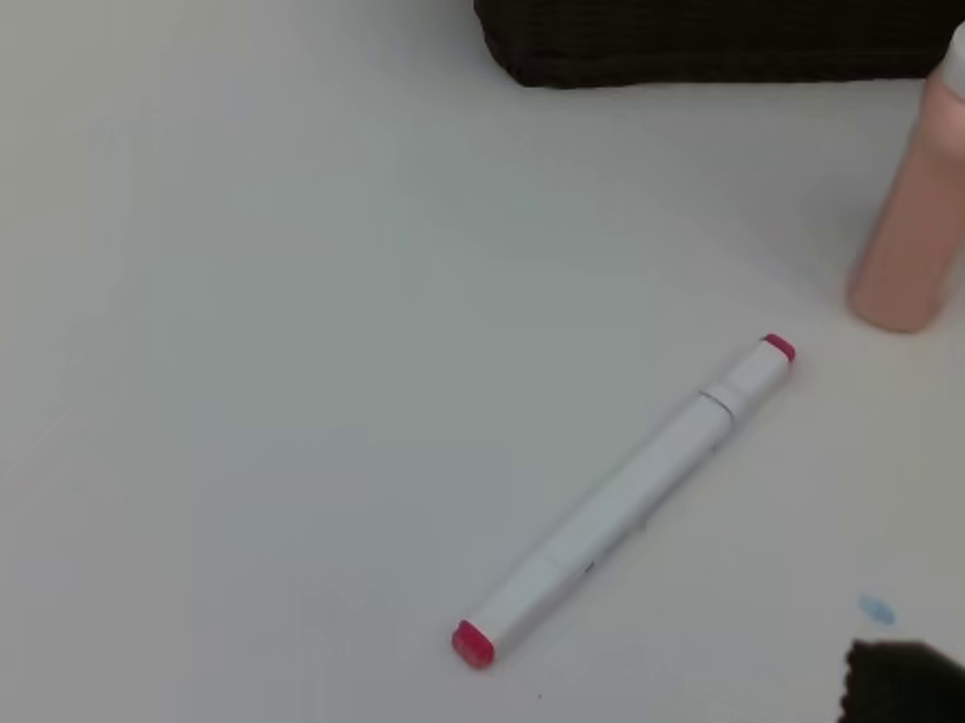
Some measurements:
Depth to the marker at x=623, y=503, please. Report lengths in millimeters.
419 millimeters
